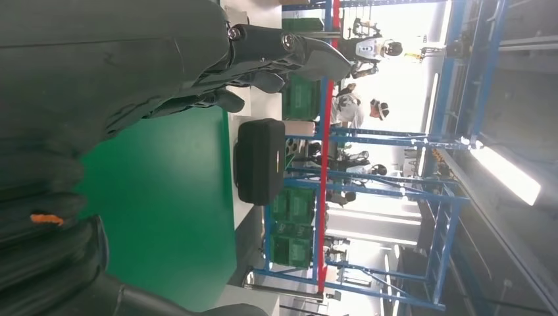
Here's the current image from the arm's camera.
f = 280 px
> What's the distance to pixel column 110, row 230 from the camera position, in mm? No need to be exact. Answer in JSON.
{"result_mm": 421}
